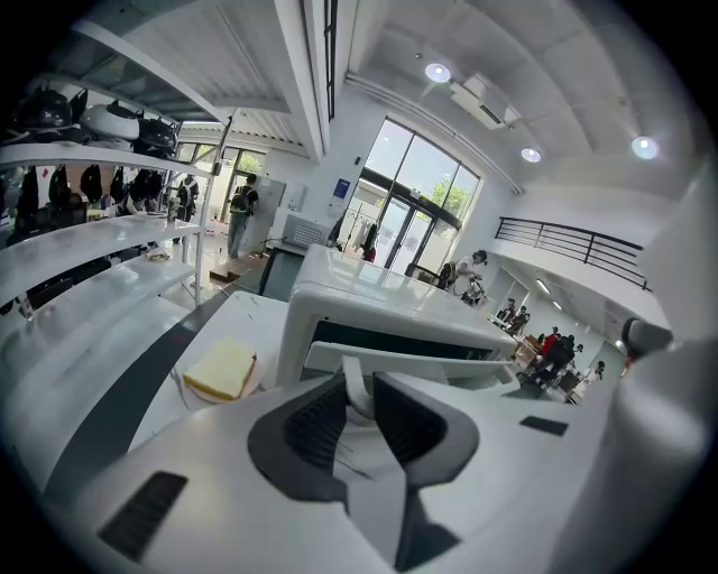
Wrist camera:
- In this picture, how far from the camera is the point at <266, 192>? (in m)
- 3.42 m
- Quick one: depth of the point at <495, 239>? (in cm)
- 454 cm
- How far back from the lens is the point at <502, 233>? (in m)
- 4.36 m
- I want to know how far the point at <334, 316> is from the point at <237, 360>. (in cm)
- 28 cm
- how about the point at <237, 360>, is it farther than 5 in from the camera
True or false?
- true
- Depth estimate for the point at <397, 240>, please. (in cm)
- 485 cm
